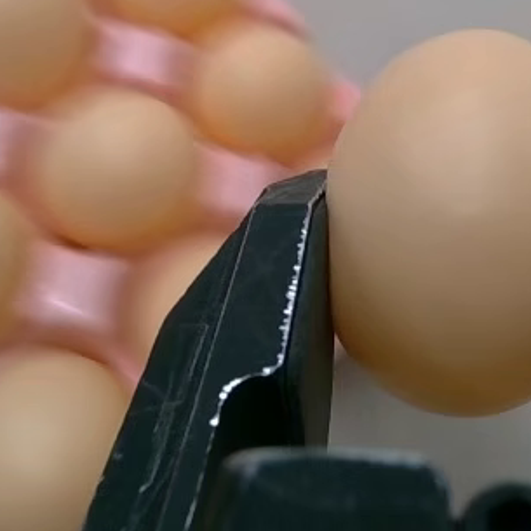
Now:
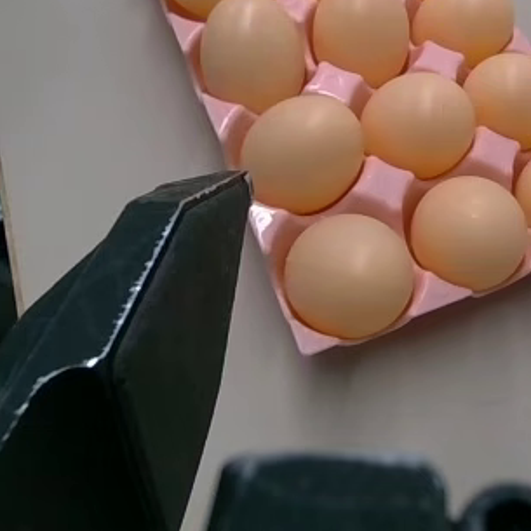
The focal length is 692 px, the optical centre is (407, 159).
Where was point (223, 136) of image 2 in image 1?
out of view
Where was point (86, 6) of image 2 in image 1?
out of view
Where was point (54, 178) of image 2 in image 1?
out of view
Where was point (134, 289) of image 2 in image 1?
on the gripper
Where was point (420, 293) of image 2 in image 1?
hidden
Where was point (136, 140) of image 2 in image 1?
out of view
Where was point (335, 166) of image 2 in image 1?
out of view
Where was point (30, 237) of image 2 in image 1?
out of view
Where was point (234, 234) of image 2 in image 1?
on the gripper
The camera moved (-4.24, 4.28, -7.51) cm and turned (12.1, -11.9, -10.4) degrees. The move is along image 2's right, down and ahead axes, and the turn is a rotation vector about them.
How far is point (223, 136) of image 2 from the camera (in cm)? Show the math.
In image 1: out of view, so can't triangulate
Estimated depth ≈ 23.9 cm
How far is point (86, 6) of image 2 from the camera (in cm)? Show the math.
In image 1: out of view, so can't triangulate
Estimated depth ≈ 31.6 cm
